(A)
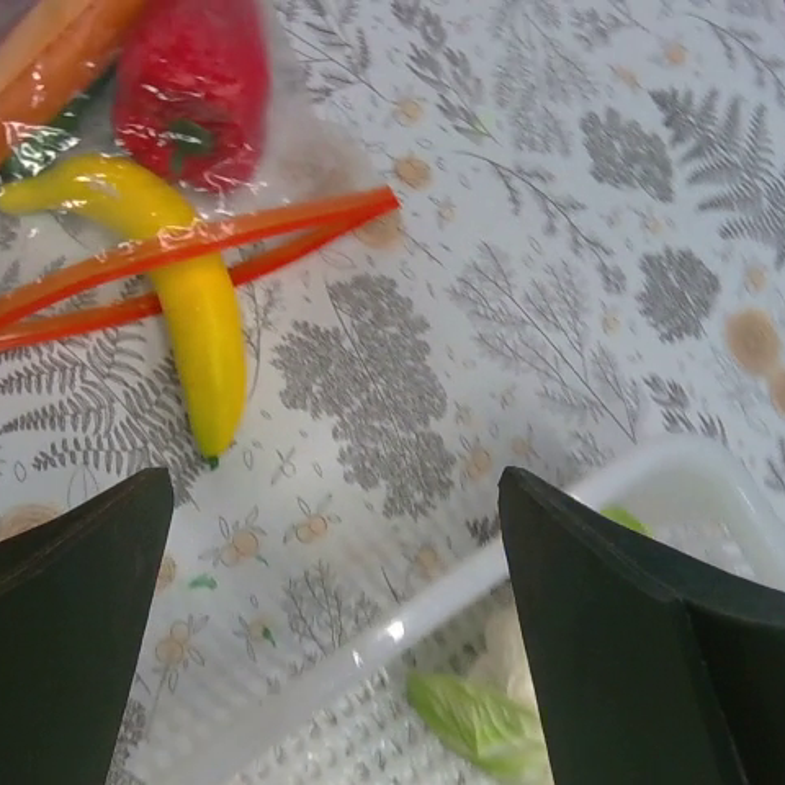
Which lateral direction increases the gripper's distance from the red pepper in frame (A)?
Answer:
Right.
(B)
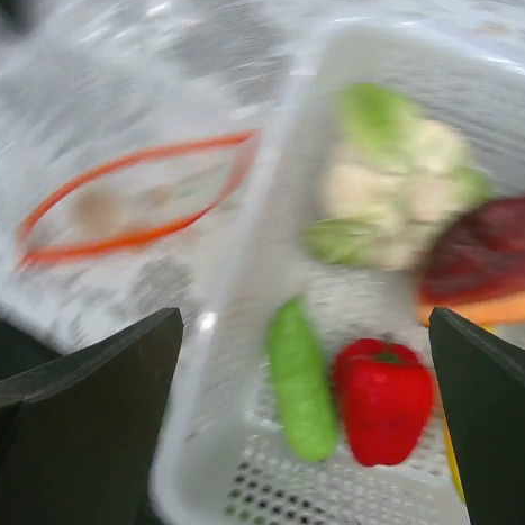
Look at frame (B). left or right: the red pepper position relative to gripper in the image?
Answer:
Right.
